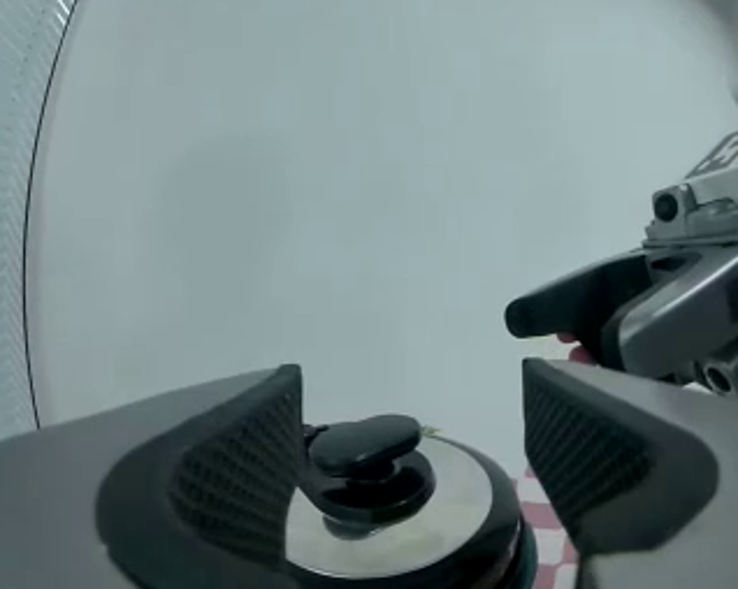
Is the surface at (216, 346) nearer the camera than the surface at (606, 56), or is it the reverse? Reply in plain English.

Pretty sure it's the surface at (216, 346).

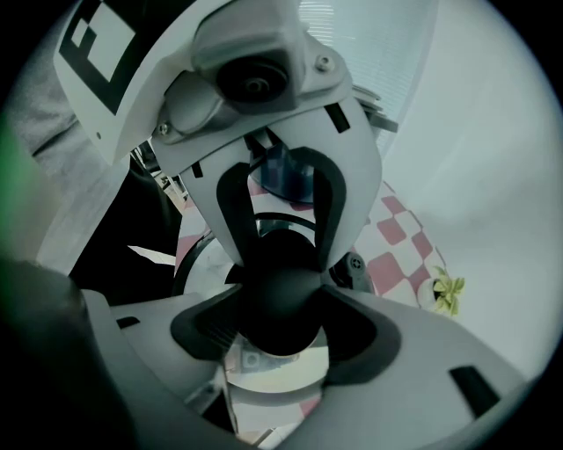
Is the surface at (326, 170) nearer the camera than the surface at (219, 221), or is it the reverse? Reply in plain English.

Pretty sure it's the surface at (326, 170).

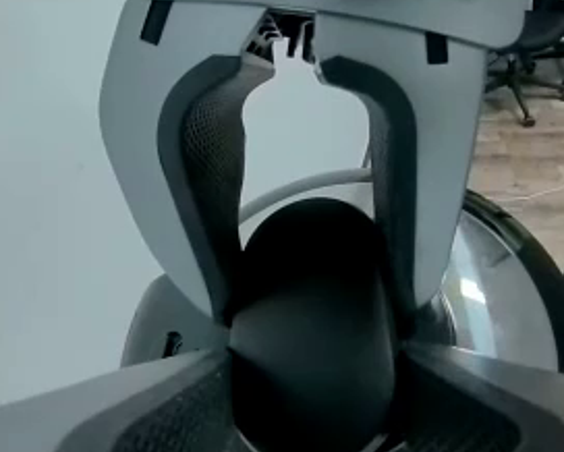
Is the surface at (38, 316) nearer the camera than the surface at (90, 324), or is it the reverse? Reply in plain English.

Pretty sure it's the surface at (38, 316).

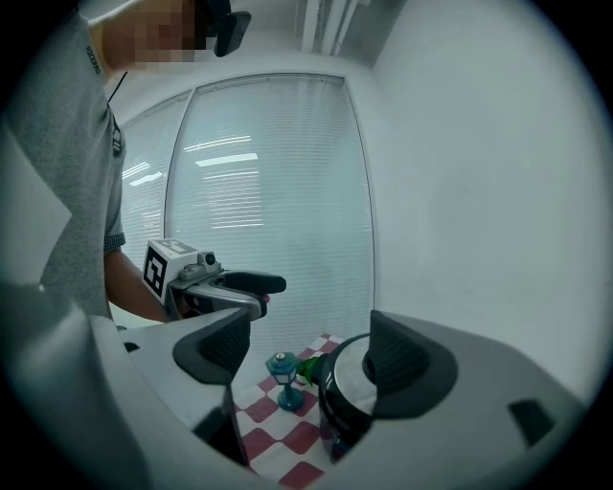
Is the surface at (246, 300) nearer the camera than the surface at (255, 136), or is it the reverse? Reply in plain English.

Pretty sure it's the surface at (246, 300).

